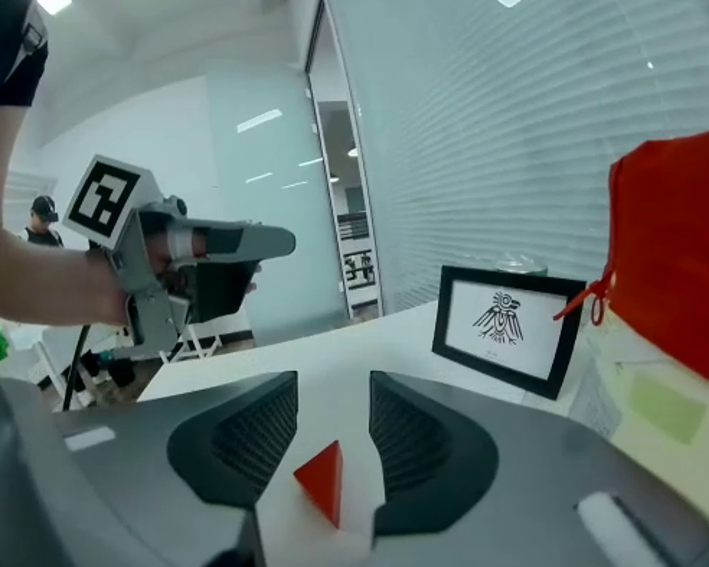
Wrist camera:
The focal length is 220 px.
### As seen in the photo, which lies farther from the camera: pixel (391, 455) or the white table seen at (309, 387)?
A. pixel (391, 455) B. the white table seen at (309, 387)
B

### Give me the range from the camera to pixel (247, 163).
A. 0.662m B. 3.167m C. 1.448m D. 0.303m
C

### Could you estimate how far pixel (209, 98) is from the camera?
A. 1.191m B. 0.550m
A

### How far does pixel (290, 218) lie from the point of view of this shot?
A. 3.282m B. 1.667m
B

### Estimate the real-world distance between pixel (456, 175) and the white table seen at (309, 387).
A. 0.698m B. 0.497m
B

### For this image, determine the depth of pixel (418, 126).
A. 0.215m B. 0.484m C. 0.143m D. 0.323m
B

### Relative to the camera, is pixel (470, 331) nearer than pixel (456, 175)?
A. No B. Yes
B

